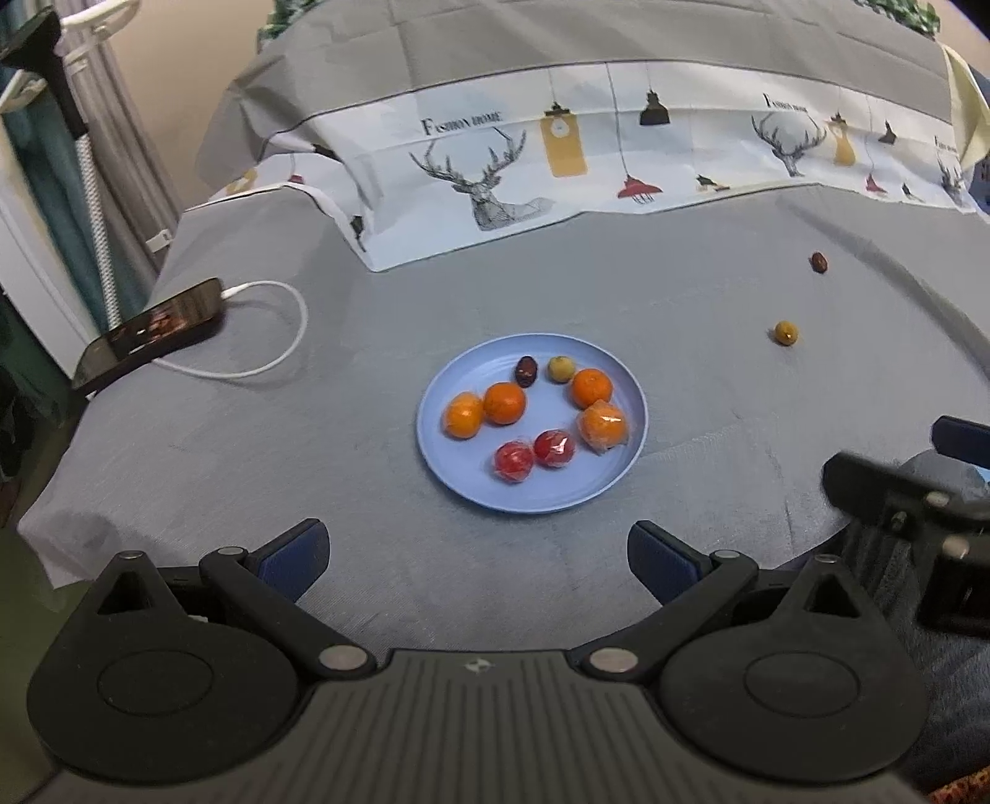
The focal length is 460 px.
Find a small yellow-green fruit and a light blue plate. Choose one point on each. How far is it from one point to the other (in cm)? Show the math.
Small yellow-green fruit: at (560, 368), depth ≈ 42.5 cm
Light blue plate: at (446, 477), depth ≈ 36.5 cm
Offset in the image plane ≈ 13.8 cm
Depth offset = 42.5 − 36.5 = 6.0 cm
Straight-line distance = √(offset in the image plane² + depth offset²) = √(13.8² + 6.0²) = 15.0 cm
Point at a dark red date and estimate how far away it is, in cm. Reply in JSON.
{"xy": [818, 261], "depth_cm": 48.9}
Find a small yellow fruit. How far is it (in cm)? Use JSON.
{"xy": [784, 333], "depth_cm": 41.6}
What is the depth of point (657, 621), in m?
0.07
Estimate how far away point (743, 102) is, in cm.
57.6
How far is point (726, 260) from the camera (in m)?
0.53
